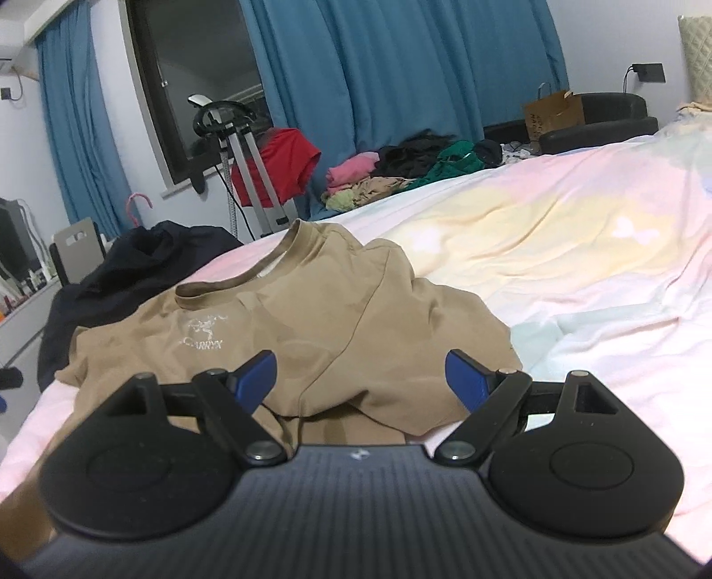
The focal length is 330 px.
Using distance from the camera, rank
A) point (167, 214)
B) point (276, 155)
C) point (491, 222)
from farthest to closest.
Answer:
point (167, 214), point (276, 155), point (491, 222)

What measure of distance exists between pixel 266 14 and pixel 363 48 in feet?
1.80

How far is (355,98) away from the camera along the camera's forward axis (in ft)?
4.70

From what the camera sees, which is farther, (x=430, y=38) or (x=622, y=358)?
(x=430, y=38)

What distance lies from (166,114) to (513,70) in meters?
1.98

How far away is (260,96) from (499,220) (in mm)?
1601

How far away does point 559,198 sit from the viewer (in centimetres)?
35.5

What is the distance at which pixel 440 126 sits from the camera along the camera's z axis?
1.50m

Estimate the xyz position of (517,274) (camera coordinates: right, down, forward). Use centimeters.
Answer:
(14.9, -0.5, 29.7)

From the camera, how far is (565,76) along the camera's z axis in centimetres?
140.4

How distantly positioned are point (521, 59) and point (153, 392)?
211.3cm

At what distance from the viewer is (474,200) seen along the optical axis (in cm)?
42.5

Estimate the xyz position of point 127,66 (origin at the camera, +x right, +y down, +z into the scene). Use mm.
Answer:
(-1423, -1287, 1310)

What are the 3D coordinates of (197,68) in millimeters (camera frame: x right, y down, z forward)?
(-928, -1181, 1414)

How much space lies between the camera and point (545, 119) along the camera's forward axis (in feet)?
4.18

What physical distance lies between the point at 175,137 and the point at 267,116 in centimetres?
58.8

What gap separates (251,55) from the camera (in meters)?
1.44

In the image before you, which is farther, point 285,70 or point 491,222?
point 285,70

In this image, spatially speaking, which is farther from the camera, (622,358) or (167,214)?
(167,214)

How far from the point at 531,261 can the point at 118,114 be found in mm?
2199

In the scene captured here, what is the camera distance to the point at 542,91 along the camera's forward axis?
4.955 ft

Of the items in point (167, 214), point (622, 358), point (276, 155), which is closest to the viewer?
point (622, 358)

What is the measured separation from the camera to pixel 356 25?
4.269 ft
